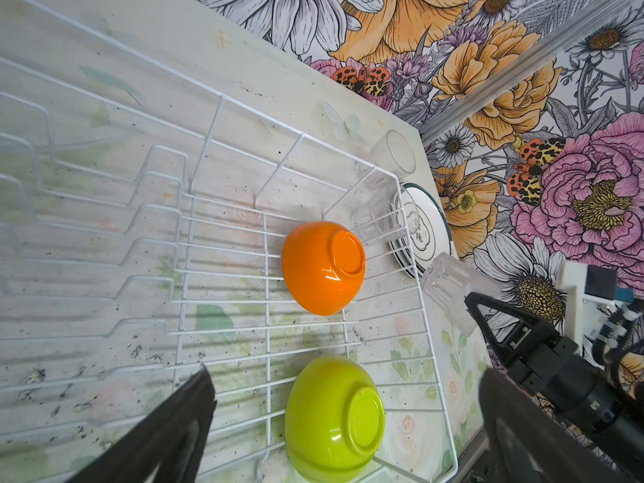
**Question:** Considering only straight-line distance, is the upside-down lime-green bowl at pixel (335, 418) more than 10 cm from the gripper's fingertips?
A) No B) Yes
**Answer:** B

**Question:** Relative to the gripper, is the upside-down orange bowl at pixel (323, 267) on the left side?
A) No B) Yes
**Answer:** B

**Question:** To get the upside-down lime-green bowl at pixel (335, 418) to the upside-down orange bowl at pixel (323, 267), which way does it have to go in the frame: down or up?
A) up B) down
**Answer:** A

